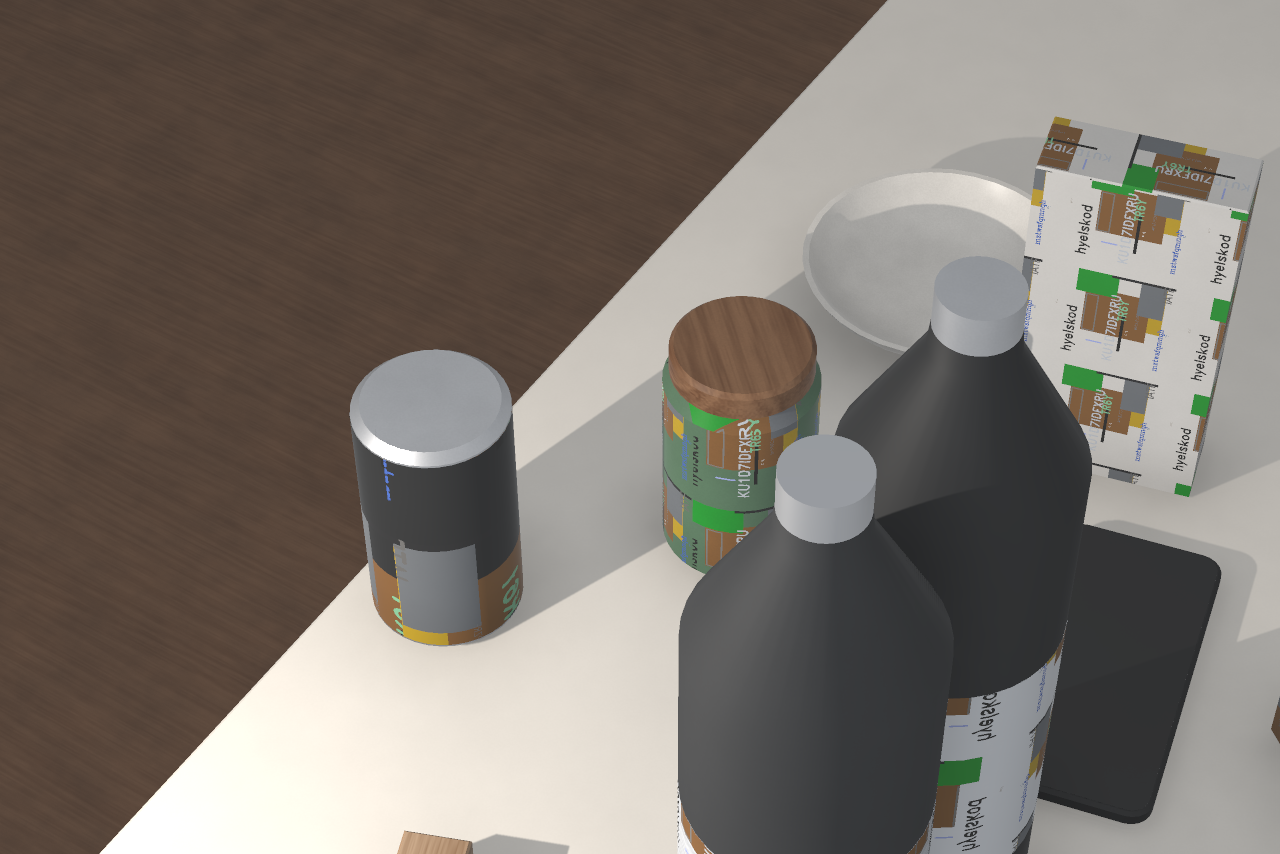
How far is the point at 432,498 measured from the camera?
42.26 inches

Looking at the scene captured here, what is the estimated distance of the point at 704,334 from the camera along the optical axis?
1.110m

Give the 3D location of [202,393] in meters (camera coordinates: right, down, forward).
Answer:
(-0.415, -0.032, 2.523)

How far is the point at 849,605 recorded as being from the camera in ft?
2.648

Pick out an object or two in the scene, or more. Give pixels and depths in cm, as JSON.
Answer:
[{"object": "can", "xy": [439, 495], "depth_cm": 107.2}, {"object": "jar", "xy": [731, 419], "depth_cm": 109.7}]

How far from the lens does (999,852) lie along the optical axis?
1014mm

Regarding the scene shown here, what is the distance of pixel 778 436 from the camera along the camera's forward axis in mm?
1102

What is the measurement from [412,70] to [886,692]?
2109 mm

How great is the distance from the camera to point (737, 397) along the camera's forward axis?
1.086 metres

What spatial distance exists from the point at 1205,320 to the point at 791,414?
18.2 cm

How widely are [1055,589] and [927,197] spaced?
44.4 cm

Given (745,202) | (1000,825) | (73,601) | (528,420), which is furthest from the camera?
(73,601)

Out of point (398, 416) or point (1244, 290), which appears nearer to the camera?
point (398, 416)

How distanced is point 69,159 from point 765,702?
2.069 meters

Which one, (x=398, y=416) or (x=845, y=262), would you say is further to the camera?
(x=845, y=262)

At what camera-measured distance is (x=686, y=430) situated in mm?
1109

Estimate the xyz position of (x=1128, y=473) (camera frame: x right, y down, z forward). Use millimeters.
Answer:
(221, 21, 1204)

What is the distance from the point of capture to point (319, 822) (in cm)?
108.5
